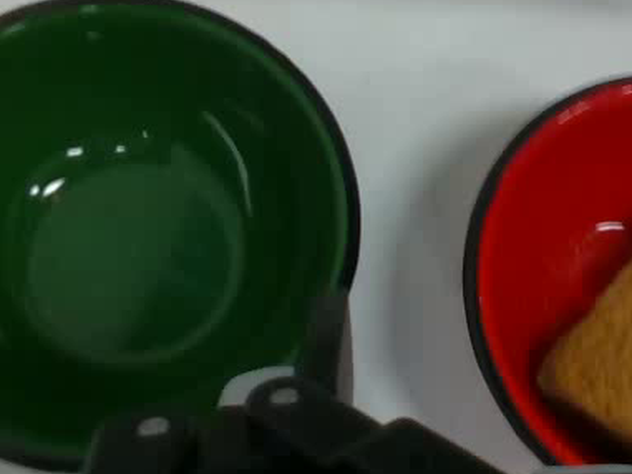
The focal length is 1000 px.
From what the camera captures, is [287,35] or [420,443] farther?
[287,35]

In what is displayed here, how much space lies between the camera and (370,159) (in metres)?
0.360

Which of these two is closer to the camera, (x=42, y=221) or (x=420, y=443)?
(x=420, y=443)

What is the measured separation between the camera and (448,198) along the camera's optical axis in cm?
35.8

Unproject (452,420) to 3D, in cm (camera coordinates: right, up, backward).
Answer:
(4.6, -6.2, -33.9)

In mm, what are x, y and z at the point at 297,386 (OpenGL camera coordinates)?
(-2, -20, -135)

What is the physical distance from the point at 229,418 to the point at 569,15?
283mm

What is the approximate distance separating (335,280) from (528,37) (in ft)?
0.434

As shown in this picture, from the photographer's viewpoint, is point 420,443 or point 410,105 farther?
point 410,105

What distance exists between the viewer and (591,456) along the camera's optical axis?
1.011 feet

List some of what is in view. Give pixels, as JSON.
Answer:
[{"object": "green bowl", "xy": [100, 226]}, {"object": "red bowl", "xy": [612, 191]}]

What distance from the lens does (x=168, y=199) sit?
0.353 metres

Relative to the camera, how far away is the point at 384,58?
37.0 centimetres

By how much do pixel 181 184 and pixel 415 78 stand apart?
0.308 ft

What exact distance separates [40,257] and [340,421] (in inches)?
9.46

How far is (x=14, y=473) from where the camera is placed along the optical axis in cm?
33.1

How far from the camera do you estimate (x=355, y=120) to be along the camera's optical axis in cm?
36.3

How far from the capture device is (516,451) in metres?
0.335
